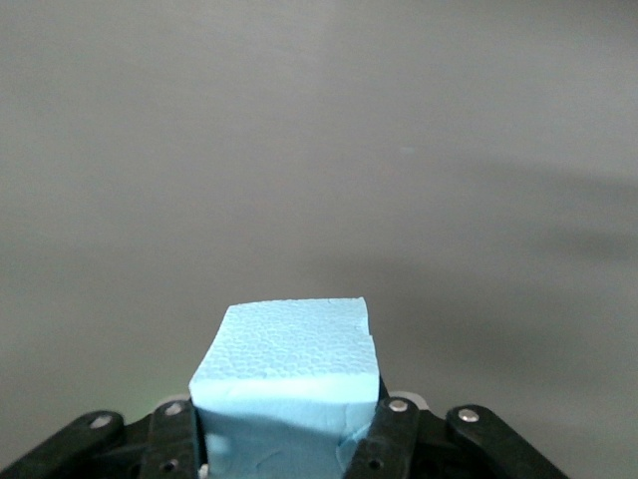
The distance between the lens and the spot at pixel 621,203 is 21.3 inches.
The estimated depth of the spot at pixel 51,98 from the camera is 20.9 inches.
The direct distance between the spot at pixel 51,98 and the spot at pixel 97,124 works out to 2.7 inches.
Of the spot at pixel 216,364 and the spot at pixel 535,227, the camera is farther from the spot at pixel 535,227.
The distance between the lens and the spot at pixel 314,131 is 20.9 inches.
